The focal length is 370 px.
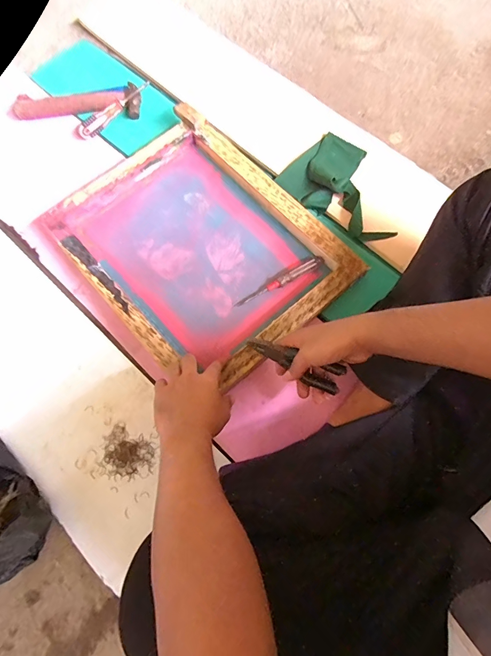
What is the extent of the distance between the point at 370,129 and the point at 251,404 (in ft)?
2.021

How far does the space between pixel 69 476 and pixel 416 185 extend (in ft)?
2.676

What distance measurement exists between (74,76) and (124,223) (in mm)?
396

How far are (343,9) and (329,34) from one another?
0.084 m

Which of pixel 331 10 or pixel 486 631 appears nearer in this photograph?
pixel 486 631

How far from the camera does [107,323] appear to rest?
0.649 meters

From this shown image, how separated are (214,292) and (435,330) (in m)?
0.378

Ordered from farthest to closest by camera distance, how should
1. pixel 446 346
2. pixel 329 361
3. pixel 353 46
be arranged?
pixel 353 46 → pixel 329 361 → pixel 446 346

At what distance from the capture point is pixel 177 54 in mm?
874

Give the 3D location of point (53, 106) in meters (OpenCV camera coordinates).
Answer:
(-0.396, -0.455, 0.778)

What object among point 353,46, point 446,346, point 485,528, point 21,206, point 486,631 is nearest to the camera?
point 486,631

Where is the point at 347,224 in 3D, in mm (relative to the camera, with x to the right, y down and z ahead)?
(189, -191, 699)

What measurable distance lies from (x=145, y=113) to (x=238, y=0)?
402 mm

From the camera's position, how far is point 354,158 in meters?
0.738

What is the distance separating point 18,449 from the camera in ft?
1.909

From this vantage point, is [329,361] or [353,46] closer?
[329,361]

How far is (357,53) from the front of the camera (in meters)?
0.828

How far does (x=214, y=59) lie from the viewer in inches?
33.90

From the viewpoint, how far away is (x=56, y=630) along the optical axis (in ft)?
1.711

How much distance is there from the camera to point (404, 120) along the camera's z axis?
2.543 ft

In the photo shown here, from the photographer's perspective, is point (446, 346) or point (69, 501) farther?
point (69, 501)

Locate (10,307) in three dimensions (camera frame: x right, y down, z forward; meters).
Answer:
(-0.422, -0.036, 0.669)

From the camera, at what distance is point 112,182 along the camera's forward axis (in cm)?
70.0
